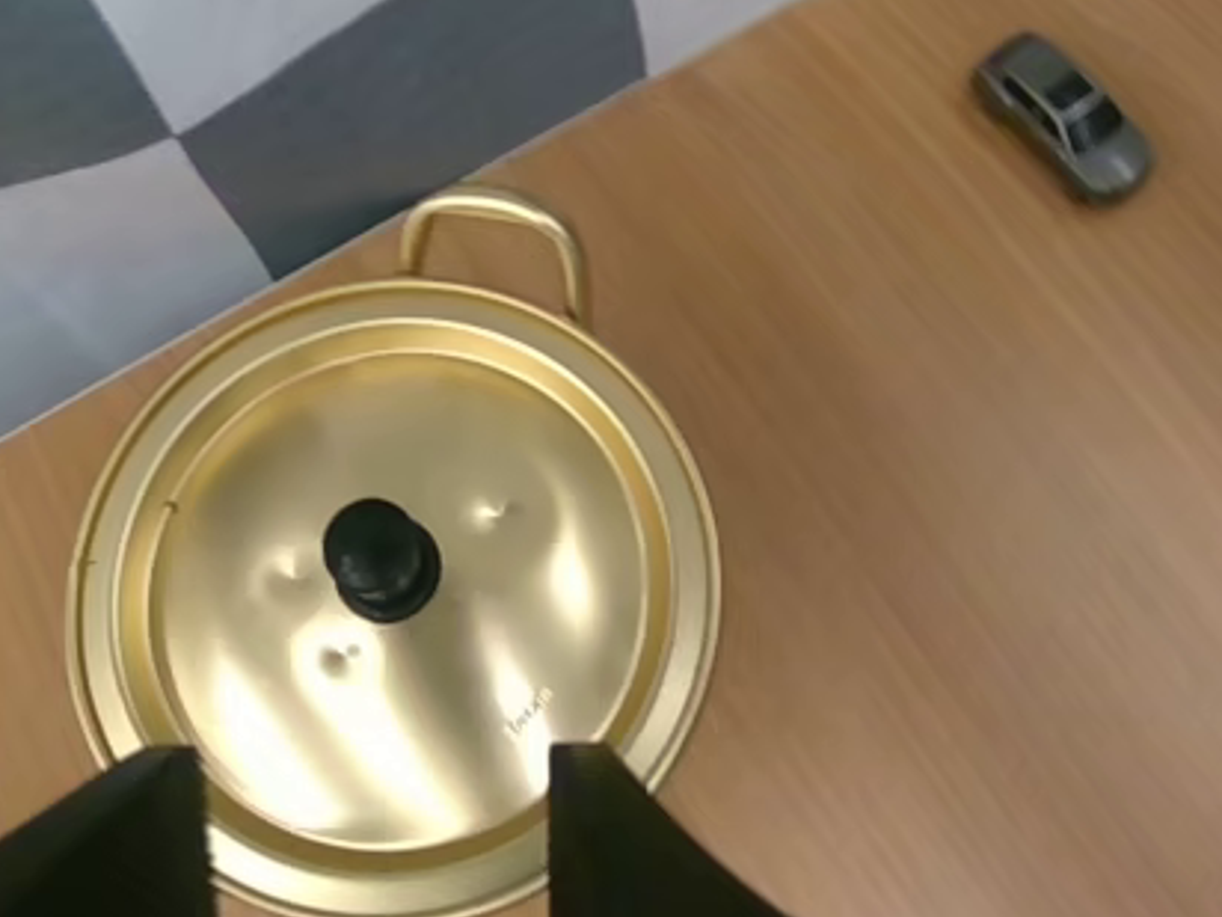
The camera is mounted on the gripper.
- lens-to-black knob distance (metres): 0.275
- the black knob grip opening (metres): 0.026
- depth reading for the car (metres): 0.377
- est. length of the car (metres): 0.065
- est. distance the black knob at (378, 556) to the car at (1030, 87) (metres): 0.272
